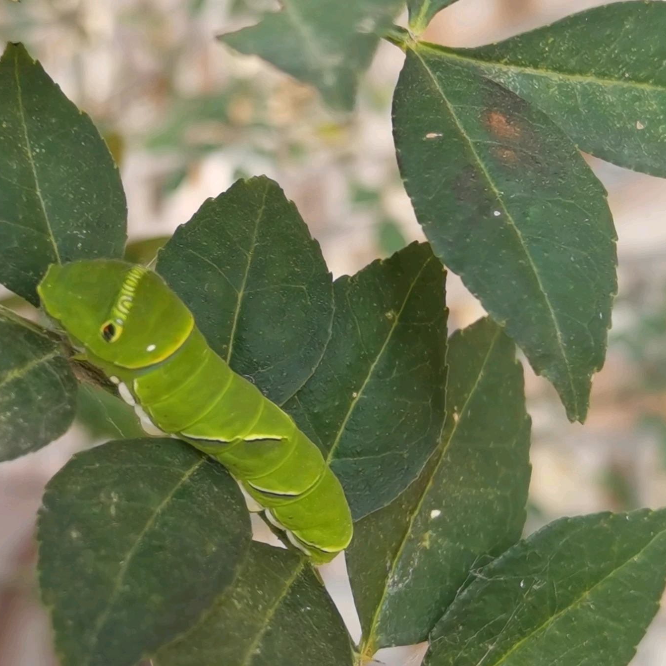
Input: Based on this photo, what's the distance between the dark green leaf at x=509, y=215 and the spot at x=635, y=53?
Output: 2.7 centimeters
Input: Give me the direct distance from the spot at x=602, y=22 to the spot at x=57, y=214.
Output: 6.4 centimeters
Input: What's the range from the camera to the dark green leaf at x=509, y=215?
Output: 11.7 centimeters
